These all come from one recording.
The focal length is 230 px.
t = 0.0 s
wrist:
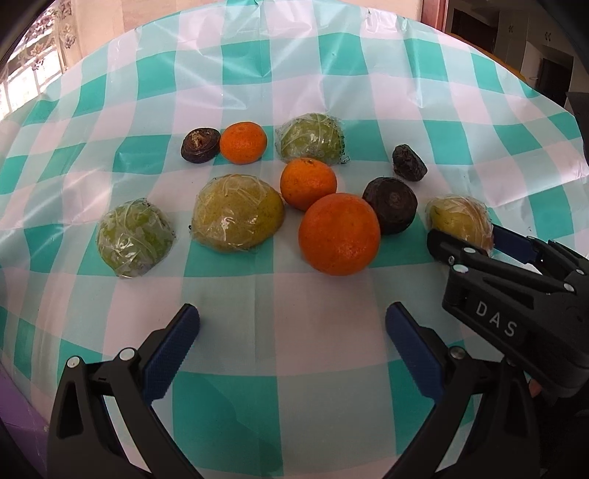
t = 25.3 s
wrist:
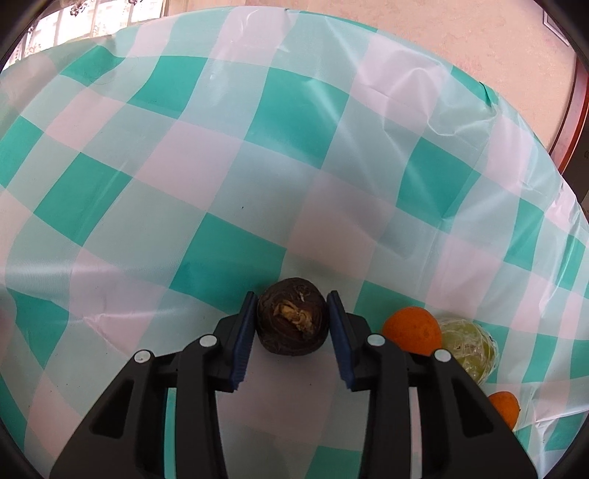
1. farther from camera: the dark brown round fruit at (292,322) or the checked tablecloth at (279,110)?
The checked tablecloth.
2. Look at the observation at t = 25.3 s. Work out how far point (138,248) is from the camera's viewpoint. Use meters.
0.100 metres.
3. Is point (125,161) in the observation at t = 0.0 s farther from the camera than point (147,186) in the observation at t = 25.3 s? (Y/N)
Y.
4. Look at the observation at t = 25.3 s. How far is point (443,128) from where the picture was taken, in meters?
0.113 metres.
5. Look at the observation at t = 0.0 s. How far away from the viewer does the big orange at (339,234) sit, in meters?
0.105 metres.
